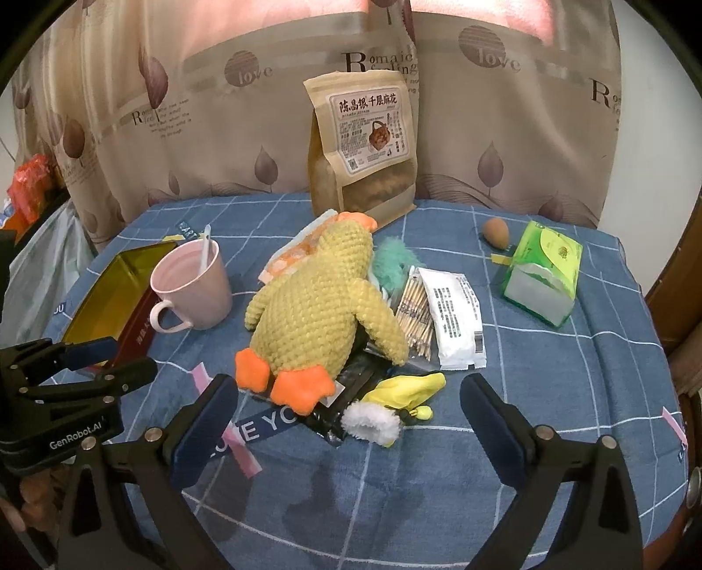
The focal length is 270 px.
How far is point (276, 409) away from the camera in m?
0.227

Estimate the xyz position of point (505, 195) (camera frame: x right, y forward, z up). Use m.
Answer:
(0.300, 0.427, 0.195)

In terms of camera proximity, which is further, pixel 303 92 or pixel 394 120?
pixel 303 92

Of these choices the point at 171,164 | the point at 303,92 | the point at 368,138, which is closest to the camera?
the point at 368,138

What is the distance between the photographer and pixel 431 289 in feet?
0.850

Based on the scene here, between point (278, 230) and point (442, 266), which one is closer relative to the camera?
point (442, 266)

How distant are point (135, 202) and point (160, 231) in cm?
27.2

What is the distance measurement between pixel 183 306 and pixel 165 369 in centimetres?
7.9

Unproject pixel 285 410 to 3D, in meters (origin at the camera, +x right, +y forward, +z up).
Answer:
(-0.057, 0.226, -0.103)

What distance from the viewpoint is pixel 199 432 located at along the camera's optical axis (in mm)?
70

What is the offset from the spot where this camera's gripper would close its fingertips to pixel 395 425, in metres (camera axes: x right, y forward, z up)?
(0.032, 0.043, -0.053)

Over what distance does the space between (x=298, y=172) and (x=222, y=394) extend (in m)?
0.502

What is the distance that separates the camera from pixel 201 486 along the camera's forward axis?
16.7cm

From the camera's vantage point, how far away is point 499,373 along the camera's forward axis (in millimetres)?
233

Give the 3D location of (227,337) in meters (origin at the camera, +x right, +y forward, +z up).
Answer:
(-0.139, 0.284, -0.046)

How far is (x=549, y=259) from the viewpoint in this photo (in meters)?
0.245

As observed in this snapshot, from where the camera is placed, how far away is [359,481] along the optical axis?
0.177 m

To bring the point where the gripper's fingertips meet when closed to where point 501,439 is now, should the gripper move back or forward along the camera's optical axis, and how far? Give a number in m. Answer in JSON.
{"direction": "back", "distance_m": 0.060}

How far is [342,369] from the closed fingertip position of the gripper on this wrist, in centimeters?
11.3

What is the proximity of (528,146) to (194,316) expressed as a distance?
570mm

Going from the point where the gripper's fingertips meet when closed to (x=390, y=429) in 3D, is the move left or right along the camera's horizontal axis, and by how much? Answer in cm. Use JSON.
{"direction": "right", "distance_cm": 2.8}

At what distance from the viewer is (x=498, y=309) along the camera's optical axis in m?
0.289

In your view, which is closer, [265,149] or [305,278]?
[305,278]

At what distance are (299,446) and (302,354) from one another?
8.4 centimetres

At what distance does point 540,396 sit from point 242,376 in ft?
0.931

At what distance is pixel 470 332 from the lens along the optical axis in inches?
9.42

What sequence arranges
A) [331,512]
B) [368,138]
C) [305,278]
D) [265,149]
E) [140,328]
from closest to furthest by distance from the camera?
[331,512], [305,278], [140,328], [368,138], [265,149]
